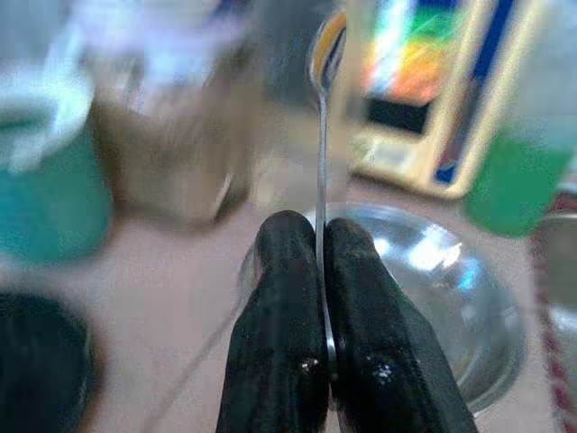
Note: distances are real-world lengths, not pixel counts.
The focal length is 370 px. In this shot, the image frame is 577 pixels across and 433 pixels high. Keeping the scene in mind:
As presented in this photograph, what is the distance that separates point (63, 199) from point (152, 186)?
0.061 meters

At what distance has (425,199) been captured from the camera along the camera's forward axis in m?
0.355

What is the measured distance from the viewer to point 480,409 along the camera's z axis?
0.185m

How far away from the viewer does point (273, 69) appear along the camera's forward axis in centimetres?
24.3

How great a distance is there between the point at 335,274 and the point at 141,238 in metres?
0.251

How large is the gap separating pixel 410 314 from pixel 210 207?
0.764 feet

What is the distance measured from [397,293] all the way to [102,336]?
209mm

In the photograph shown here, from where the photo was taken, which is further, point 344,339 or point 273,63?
point 273,63

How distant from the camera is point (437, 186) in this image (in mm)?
317

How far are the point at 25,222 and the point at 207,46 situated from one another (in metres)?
0.157

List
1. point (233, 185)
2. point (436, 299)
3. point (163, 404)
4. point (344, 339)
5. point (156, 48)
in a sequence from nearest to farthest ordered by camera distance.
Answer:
point (344, 339), point (163, 404), point (156, 48), point (436, 299), point (233, 185)

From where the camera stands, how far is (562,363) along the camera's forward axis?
8.93 inches

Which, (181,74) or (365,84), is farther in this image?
(365,84)

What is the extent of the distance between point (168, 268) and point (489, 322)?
8.69 inches

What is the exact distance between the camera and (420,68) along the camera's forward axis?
272mm

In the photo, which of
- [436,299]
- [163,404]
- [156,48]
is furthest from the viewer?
[436,299]

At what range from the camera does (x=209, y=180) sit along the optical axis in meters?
0.267

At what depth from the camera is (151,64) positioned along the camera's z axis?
220 millimetres

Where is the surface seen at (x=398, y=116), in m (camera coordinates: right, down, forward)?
(0.089, -0.083, 0.299)

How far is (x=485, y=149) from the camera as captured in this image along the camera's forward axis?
0.290m

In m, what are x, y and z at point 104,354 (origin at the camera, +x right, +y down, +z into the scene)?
(-0.108, 0.079, 0.208)

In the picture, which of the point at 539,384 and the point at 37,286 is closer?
the point at 539,384

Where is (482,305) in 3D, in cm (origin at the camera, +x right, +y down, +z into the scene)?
(12.4, 5.7, 23.3)
